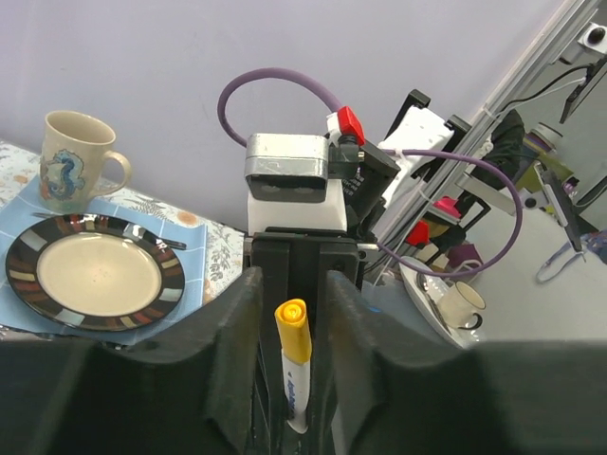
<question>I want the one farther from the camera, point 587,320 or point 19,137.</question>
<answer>Probably point 587,320.</answer>
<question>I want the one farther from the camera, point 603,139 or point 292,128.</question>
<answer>Probably point 603,139.</answer>
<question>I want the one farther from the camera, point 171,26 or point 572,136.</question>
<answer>Probably point 572,136.</answer>
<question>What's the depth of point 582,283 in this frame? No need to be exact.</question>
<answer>Looks like 2.1 m.</answer>
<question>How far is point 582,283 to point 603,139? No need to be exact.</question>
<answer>Straight line: 1.0 m.</answer>
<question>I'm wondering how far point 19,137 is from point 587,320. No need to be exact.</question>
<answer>I get 2.7 m.</answer>
